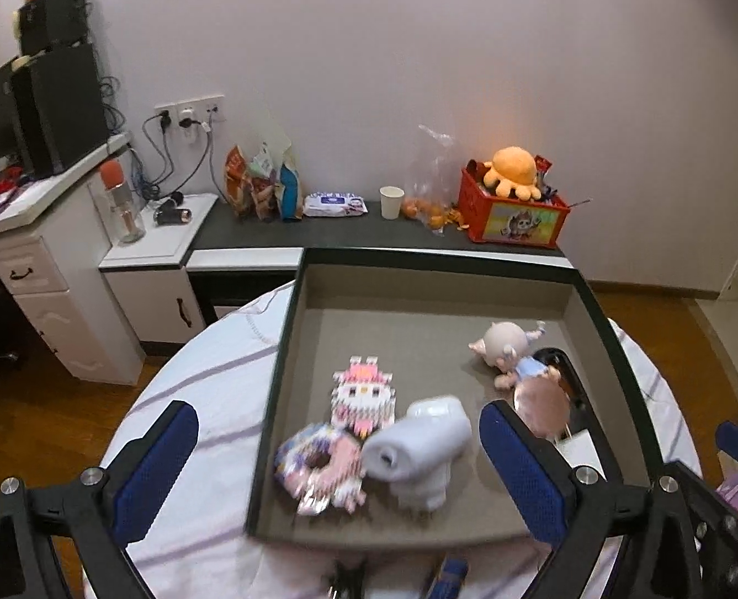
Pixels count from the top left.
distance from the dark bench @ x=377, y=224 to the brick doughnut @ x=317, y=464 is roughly 36 in
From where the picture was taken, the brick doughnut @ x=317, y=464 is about 8 in away.
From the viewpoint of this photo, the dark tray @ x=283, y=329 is 9 in away.
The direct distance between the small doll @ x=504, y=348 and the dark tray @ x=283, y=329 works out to 7 in.
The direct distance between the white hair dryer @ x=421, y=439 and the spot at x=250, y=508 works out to 4 in.
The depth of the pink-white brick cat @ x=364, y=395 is 9 in.
